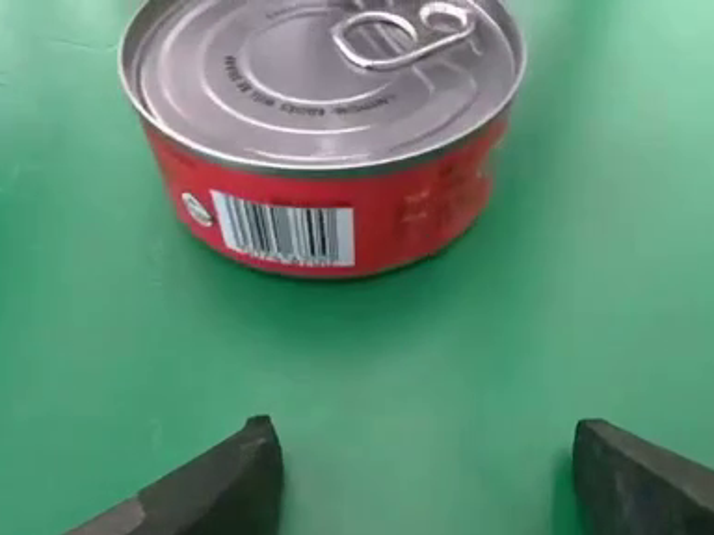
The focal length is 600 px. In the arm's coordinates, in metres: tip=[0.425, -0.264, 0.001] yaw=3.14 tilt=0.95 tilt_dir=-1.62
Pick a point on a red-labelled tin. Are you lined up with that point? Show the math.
Red-labelled tin: at (322, 104)
Where the gripper would land if lowered vertically: (428, 452)
Error right in the image: about -0.022 m
Error up in the image: about 0.054 m
Image right, in the arm's axes = (cos(yaw), sin(yaw)) = (cos(3.14), sin(3.14)) = (-1.000, 0.002)
Image up, in the arm's axes = (-sin(yaw), cos(yaw)) = (-0.002, -1.000)
Move = error right * image right + error up * image up = -0.022 * (-1.000, 0.002) + 0.054 * (-0.002, -1.000) = (0.022, -0.054) m
Target = tip + move = (0.425, -0.264) + (0.022, -0.054) = (0.447, -0.318) m
Distance to move = sqrt(0.022^2 + (-0.054)^2) = 0.058 m
Lined up (within 0.02 m)? 0.058 >= 0.02, so no
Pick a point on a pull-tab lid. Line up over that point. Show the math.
Pull-tab lid: at (292, 84)
Where the gripper would land if lowered vertically: (428, 452)
Error right in the image: about -0.028 m
Error up in the image: about 0.060 m
Image right, in the arm's axes = (cos(yaw), sin(yaw)) = (cos(3.14), sin(3.14)) = (-1.000, 0.002)
Image up, in the arm's axes = (-sin(yaw), cos(yaw)) = (-0.002, -1.000)
Move = error right * image right + error up * image up = -0.028 * (-1.000, 0.002) + 0.060 * (-0.002, -1.000) = (0.028, -0.060) m
Target = tip + move = (0.425, -0.264) + (0.028, -0.060) = (0.453, -0.324) m
Distance to move = sqrt(0.028^2 + (-0.060)^2) = 0.066 m
Lined up before the move (within 0.02 m)? 0.066 >= 0.02, so no
